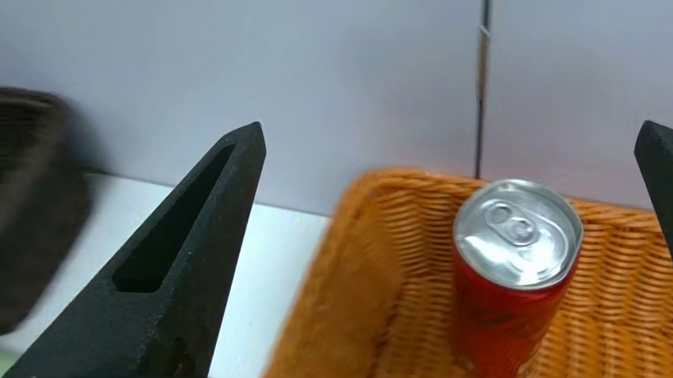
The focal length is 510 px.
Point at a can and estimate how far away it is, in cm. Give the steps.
Position in the image: (516, 227)
Edge pixels: (453, 270), (565, 293)
Apparent size = √((565 - 453)² + (293 - 270)²) = 114 px
Physical size ≈ 5.2 cm
Depth = focal length × physical size / apparent size = 510 × 5.2 / 114 = 23.3 cm
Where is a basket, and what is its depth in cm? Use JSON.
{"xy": [360, 372], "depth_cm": 32.6}
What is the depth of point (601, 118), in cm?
26.9
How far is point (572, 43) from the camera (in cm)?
23.8
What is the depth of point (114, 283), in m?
0.08
